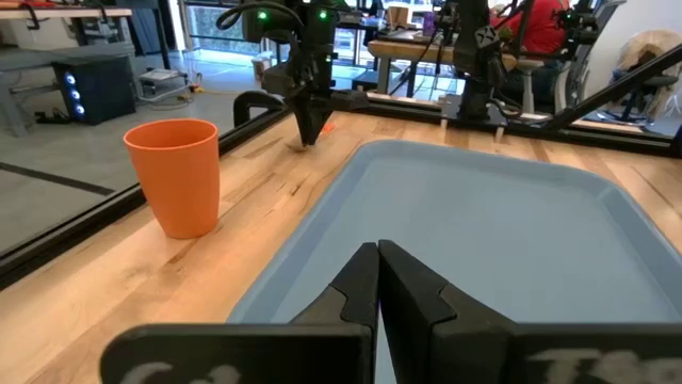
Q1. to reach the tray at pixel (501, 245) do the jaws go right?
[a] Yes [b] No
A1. a

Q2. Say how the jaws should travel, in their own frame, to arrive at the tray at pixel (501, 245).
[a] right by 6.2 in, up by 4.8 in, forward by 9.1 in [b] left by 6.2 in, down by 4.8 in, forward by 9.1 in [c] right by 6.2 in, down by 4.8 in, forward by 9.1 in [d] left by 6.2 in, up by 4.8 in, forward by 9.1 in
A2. c

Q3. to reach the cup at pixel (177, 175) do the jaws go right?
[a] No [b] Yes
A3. a

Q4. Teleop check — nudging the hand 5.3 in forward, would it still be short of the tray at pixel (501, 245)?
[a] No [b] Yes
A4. b

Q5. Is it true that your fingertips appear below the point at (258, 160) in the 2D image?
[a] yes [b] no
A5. a

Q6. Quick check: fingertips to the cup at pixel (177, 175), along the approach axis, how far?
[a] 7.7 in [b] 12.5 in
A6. a

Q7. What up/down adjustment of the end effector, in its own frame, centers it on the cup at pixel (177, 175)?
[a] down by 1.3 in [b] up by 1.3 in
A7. a

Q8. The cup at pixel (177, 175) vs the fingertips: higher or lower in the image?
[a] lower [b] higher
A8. b

